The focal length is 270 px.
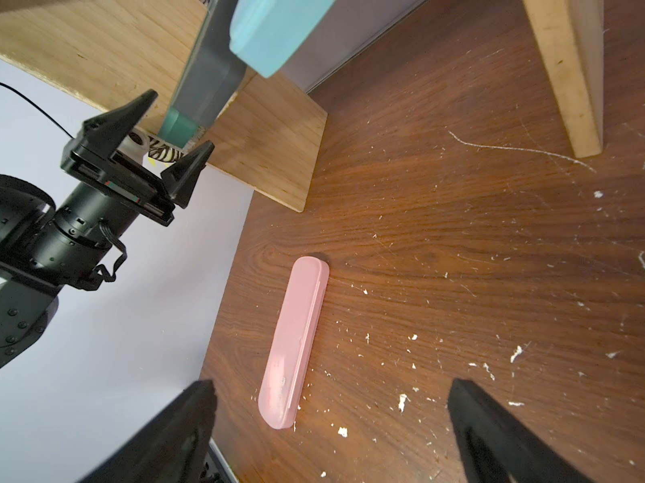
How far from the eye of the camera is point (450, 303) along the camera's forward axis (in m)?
0.25

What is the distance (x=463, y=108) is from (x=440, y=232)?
13.9cm

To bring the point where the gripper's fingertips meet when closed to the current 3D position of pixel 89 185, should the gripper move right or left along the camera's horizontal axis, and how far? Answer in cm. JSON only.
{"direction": "left", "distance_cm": 23.1}

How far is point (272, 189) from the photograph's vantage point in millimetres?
468

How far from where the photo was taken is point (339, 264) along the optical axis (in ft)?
1.25

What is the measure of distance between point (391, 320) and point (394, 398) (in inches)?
2.72

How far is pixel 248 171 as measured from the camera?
44.0 cm

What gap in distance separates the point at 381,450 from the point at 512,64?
379 millimetres

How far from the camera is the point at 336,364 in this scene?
0.33m

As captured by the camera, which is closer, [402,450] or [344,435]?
[402,450]

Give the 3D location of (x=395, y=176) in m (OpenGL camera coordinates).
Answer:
(0.096, 0.079, -0.353)

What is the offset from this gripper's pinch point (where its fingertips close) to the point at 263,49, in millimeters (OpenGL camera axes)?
(-29, 125, -16)

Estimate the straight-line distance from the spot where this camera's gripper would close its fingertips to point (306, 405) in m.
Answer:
0.29

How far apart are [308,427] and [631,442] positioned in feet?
0.93

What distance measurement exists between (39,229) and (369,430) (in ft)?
1.26

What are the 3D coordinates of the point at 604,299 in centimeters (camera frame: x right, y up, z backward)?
(18.3, -3.5, -17.5)

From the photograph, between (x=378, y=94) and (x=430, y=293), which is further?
(x=378, y=94)

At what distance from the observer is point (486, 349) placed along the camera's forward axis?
21.6 cm

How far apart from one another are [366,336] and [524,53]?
0.32 meters

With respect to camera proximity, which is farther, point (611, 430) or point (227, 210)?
point (227, 210)

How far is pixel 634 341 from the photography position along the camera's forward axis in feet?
0.53

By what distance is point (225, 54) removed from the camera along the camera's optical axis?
0.17 metres

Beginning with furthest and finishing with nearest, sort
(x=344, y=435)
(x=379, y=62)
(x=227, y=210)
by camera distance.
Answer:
(x=227, y=210) > (x=379, y=62) > (x=344, y=435)

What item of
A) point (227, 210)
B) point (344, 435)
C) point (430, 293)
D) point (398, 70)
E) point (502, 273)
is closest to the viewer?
point (502, 273)

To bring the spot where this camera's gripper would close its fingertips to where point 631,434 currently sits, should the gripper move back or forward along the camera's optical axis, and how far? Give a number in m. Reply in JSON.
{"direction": "forward", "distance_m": 0.056}

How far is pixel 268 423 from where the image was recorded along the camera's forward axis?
36.0 cm

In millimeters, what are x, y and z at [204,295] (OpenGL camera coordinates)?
(-302, -130, -691)
